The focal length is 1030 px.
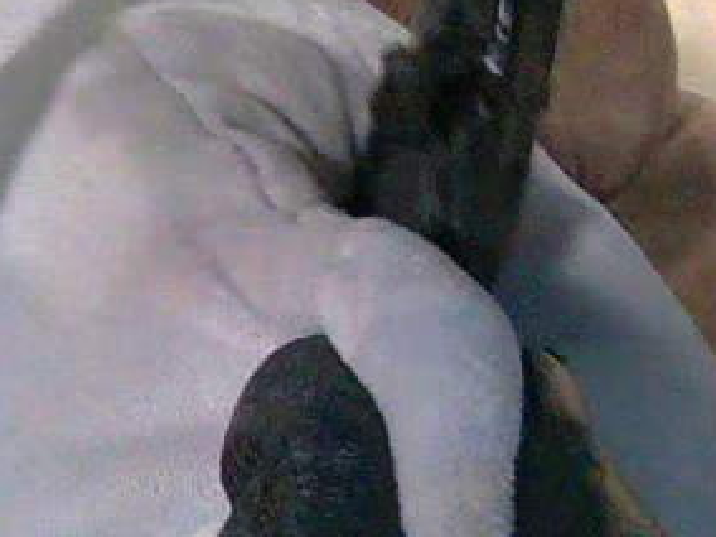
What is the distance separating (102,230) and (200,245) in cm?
1.6

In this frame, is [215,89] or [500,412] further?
[215,89]

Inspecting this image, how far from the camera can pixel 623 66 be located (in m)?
0.478

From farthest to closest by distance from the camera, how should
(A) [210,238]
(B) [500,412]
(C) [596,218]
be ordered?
(C) [596,218], (A) [210,238], (B) [500,412]

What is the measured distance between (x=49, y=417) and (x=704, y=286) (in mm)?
411

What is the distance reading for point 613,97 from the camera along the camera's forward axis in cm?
48.6

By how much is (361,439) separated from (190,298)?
0.186 feet

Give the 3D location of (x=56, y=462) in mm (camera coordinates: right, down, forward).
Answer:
(-36, 23, 119)

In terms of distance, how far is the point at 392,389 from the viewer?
72 millimetres

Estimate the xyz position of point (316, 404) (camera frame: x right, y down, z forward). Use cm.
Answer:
(-0.3, 0.9, 7.0)

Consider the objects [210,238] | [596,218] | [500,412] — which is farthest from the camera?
[596,218]

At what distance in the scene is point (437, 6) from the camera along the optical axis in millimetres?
144

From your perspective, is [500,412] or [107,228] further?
[107,228]

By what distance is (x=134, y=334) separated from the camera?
0.122 metres

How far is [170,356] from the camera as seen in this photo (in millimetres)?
117

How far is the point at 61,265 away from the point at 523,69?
0.066 metres

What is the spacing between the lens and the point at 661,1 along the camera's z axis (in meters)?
0.484

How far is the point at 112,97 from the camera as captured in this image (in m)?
0.150

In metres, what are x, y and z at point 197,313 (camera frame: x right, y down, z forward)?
(-0.019, 0.005, 0.118)

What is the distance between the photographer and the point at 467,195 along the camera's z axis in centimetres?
13.2

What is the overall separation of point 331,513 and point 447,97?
86mm

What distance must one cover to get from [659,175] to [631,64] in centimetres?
7.6
